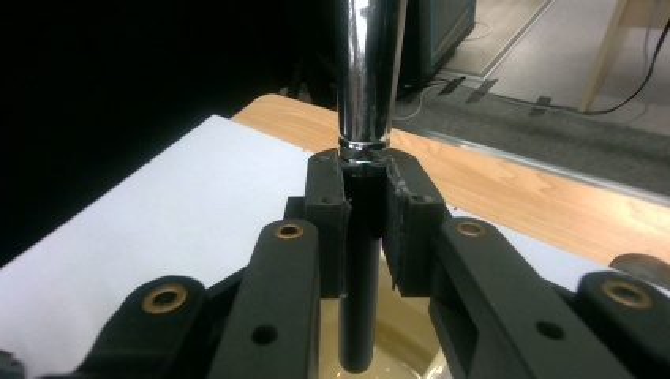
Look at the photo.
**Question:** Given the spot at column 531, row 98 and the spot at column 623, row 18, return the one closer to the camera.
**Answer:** The spot at column 623, row 18.

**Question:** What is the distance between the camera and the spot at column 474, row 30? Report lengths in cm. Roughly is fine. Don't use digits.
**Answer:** Two hundred six centimetres.

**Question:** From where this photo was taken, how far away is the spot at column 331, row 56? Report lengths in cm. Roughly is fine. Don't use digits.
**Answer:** One hundred forty-one centimetres.

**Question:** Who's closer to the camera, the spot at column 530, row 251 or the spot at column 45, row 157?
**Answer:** The spot at column 530, row 251.

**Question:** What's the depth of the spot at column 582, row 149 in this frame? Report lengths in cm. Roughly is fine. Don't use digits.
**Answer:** One hundred twenty-seven centimetres.

